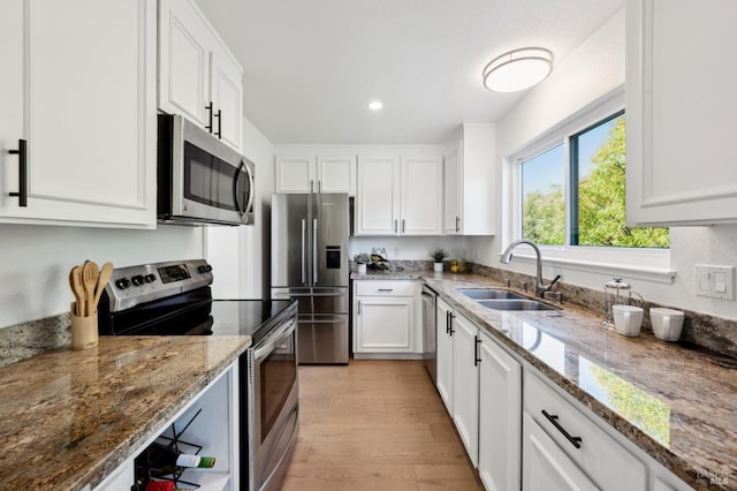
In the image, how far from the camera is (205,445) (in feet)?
3.32

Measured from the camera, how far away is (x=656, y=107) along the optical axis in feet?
2.84

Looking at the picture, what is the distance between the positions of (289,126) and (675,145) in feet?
9.08

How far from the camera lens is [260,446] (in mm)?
1191

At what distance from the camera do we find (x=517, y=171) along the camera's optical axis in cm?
275

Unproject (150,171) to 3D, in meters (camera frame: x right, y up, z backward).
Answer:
(-0.78, 0.27, -1.09)

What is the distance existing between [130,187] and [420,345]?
9.23 ft

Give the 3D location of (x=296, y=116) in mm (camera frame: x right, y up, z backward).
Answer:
(-640, 1142, -2701)

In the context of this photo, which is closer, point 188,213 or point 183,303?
point 188,213

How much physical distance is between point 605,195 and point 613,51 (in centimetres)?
72

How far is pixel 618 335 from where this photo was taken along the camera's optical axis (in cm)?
119

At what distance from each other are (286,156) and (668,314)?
11.0 ft

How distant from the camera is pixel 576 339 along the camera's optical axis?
1.14 meters

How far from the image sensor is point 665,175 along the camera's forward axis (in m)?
0.85

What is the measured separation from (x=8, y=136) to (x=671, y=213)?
163cm

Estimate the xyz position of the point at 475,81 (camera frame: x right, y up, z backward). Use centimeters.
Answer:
(74, 113, -210)

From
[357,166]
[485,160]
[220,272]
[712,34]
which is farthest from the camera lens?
[357,166]

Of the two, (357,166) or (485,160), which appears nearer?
(485,160)

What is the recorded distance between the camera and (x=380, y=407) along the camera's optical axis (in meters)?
2.30

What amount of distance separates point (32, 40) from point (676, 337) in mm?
2129

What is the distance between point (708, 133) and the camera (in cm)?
74

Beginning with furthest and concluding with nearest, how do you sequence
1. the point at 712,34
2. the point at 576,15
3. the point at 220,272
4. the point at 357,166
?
1. the point at 357,166
2. the point at 220,272
3. the point at 576,15
4. the point at 712,34

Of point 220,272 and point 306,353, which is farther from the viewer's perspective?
point 306,353
